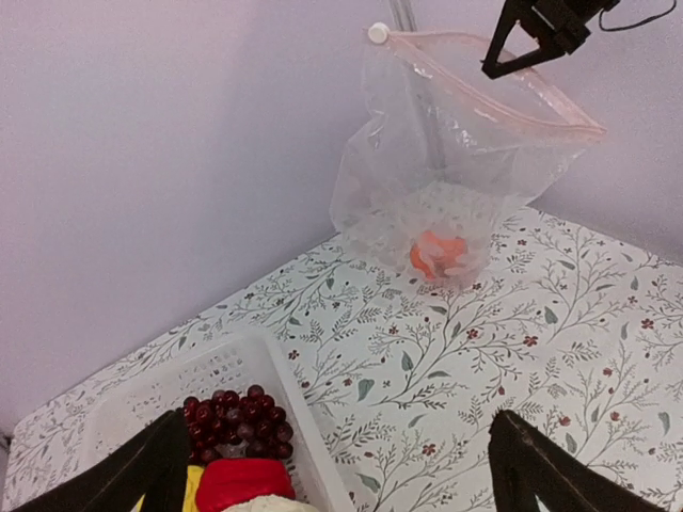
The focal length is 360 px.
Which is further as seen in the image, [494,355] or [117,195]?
[117,195]

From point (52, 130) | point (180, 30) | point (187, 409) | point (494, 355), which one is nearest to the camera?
point (187, 409)

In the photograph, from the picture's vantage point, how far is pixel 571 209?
0.590m

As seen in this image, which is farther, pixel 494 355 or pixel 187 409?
pixel 494 355

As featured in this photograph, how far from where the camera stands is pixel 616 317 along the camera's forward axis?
36.1 cm

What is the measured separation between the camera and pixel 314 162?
689mm

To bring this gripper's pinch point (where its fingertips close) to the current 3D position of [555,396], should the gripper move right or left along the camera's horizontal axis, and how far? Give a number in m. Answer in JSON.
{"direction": "right", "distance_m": 0.229}

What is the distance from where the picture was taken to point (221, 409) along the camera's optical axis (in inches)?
14.66

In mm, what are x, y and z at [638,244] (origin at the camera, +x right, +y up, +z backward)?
(503, 11, -467)

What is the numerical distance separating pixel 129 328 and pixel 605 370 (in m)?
0.741

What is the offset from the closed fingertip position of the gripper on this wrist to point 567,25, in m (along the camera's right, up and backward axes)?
(0.169, 0.220, -0.103)

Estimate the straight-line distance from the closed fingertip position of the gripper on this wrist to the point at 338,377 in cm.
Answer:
36.0

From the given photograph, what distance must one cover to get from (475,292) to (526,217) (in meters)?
0.219

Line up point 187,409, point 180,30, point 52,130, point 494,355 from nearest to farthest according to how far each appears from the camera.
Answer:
1. point 187,409
2. point 494,355
3. point 52,130
4. point 180,30

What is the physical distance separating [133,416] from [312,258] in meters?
0.425

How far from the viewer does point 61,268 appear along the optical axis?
0.497 meters

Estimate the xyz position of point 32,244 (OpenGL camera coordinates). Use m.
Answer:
(-0.509, 0.011, -0.458)

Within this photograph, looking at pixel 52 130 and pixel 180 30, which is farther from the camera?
pixel 180 30

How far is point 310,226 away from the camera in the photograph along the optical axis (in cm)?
73.0

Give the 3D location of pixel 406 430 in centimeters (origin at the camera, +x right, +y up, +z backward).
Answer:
(7.2, -18.9, -34.9)

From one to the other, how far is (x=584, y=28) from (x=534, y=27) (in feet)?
0.157

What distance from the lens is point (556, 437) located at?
280mm

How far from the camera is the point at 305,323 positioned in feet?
1.778

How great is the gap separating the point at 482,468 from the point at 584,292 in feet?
0.914

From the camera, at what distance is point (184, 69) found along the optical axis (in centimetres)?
50.8

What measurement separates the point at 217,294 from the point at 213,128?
0.310 metres

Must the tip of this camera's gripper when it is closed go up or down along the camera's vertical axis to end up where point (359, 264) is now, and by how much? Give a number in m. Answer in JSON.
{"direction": "up", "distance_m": 0.030}
